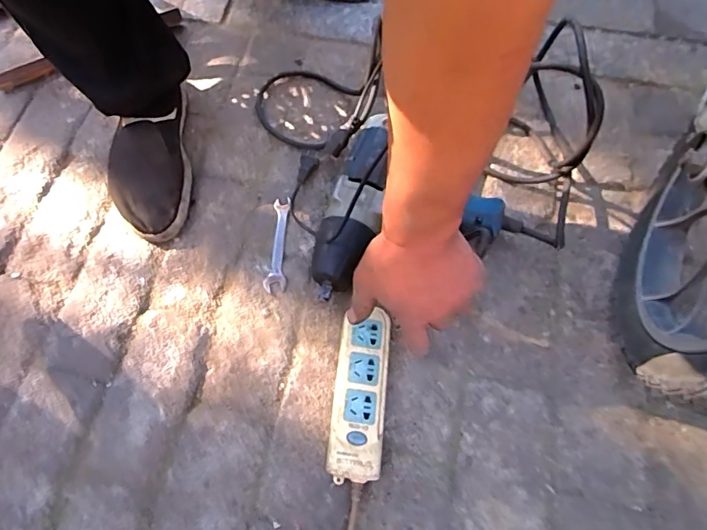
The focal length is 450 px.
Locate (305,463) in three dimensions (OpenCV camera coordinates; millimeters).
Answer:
(-54, 217, 489)

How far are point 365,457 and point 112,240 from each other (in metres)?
0.43

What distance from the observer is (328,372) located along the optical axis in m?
0.53

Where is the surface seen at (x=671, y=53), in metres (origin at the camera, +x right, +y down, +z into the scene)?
(0.505, -0.339, 0.780)

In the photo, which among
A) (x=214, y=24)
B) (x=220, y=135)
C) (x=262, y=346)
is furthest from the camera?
(x=214, y=24)

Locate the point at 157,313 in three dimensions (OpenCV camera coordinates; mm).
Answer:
(-249, 61, 547)

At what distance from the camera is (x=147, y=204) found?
56.4 cm

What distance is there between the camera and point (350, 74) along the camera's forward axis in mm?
725

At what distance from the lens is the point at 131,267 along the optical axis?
568 millimetres

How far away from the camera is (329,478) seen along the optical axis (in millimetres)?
483

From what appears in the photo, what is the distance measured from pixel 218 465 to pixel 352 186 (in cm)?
35.2

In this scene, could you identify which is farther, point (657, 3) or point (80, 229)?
point (657, 3)

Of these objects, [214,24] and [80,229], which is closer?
[80,229]

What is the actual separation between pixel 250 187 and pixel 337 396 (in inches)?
12.42

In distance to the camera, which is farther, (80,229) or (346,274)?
(80,229)

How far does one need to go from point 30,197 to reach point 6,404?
11.55 inches

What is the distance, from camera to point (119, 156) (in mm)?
582

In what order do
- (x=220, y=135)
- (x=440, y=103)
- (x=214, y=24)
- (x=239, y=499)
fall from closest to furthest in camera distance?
1. (x=440, y=103)
2. (x=239, y=499)
3. (x=220, y=135)
4. (x=214, y=24)

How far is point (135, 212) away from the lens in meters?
0.56

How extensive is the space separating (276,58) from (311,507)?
2.145 ft

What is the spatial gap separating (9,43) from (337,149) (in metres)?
0.61

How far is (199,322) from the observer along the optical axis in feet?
1.79

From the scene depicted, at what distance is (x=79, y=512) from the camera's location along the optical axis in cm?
45.4
